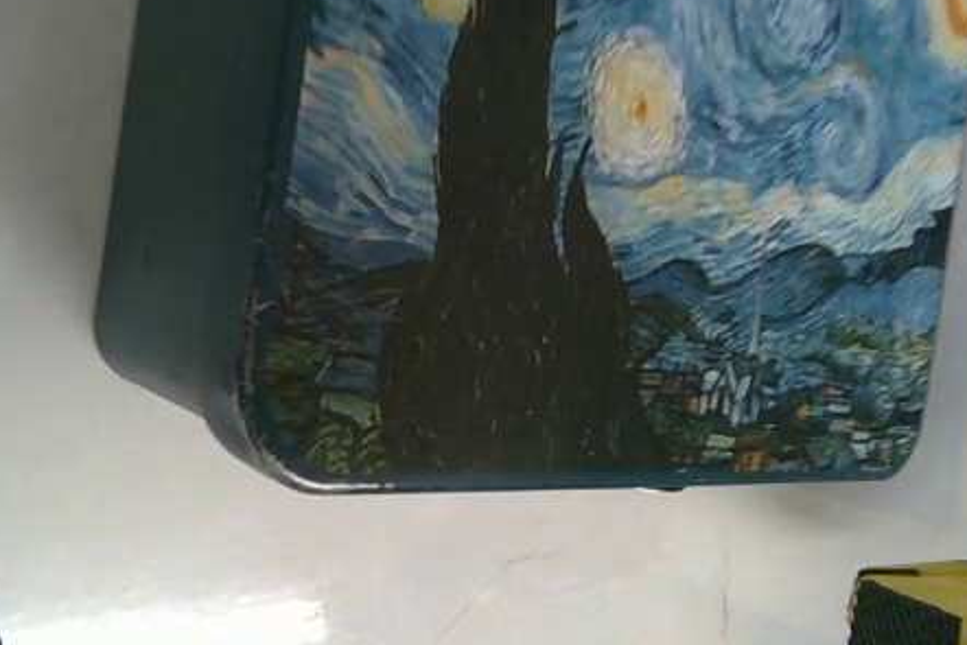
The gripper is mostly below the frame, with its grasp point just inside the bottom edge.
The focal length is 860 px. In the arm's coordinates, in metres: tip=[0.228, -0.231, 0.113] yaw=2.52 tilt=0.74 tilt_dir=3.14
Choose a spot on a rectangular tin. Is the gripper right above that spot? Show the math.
Rectangular tin: pixel (622, 162)
Going straight down, the gripper lands at: (136, 463)
Offset right in the picture ≈ 0.052 m
Offset up in the picture ≈ 0.054 m
Picture right, in the arm's axes = (cos(yaw), sin(yaw)) = (cos(2.52), sin(2.52)) = (-0.813, 0.582)
Picture up, in the arm's axes = (-sin(yaw), cos(yaw)) = (-0.582, -0.813)
Move = offset right × picture right + offset up × picture up = 0.052 × (-0.813, 0.582) + 0.054 × (-0.582, -0.813) = (-0.074, -0.014) m
Goal = tip + move = (0.228, -0.231) + (-0.074, -0.014) = (0.154, -0.245) m
Distance to move = √((-0.074)² + (-0.014)²) = 0.075 m
Lined up (within 0.02 m)? 0.075 ≥ 0.02, so no
